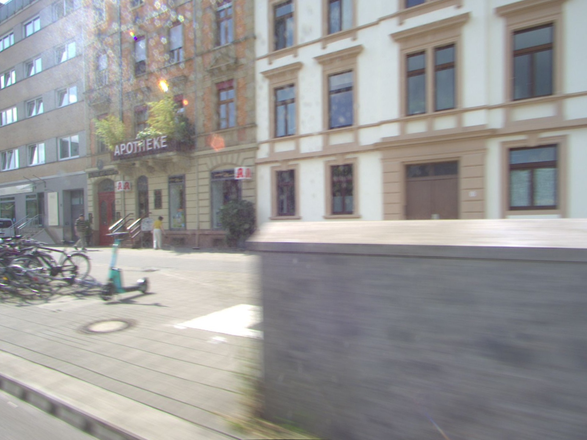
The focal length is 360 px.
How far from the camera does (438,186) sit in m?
12.6

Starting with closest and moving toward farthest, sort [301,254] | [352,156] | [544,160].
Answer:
1. [301,254]
2. [544,160]
3. [352,156]

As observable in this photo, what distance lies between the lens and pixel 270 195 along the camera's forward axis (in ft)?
52.1

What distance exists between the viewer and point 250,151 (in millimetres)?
16183

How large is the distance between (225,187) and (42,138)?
1658 centimetres

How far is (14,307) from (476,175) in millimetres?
12414

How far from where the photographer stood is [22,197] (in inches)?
1060

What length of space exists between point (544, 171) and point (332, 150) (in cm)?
689

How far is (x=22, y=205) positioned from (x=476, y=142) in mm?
30593

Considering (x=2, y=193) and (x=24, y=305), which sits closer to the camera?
(x=24, y=305)

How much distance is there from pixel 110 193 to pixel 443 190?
1871 cm

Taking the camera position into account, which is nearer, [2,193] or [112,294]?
[112,294]

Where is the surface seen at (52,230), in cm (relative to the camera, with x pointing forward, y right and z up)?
(2478, -1695, -68)

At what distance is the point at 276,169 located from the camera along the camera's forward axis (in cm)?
1566

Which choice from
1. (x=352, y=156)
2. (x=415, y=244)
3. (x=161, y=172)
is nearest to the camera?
(x=415, y=244)

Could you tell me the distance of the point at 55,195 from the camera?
963 inches

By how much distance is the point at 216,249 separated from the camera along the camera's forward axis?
1671 cm

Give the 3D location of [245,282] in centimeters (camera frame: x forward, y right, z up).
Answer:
(849, -115, -143)

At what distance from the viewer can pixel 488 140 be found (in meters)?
11.7

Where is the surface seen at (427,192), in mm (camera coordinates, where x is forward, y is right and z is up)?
(12843, 4712, 939)

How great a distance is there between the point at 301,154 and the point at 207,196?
17.8ft

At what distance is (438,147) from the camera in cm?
1232

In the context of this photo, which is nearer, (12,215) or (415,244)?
(415,244)
